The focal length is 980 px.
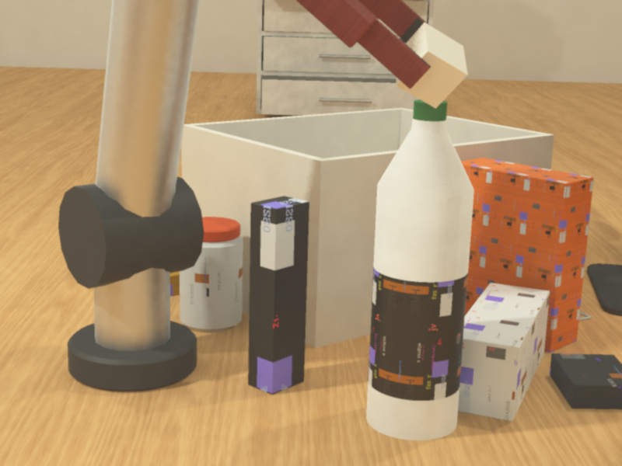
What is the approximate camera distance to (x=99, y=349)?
101.6 cm

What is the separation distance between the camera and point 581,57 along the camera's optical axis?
430.9cm

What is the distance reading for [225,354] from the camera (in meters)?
1.11

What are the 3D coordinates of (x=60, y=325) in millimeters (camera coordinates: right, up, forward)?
(-303, -111, 1183)

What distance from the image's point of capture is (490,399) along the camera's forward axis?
0.96m

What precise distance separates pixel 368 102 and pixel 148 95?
2.01 metres

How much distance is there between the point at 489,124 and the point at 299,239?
511 mm

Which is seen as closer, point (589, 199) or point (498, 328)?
point (498, 328)

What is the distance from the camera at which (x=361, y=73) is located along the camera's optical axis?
3008mm

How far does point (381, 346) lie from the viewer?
90.9cm

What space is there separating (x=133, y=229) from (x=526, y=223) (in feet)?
1.50

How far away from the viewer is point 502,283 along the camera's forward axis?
1.17 m

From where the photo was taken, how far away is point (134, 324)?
39.70 inches

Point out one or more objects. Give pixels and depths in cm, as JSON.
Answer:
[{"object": "bottle", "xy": [420, 283], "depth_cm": 87.6}, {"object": "jar", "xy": [214, 279], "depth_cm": 115.2}]

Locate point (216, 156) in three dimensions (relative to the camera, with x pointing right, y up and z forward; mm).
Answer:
(-120, 98, 1248)

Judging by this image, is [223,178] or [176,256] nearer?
[176,256]

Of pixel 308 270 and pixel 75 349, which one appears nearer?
pixel 75 349

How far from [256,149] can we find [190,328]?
22.9cm
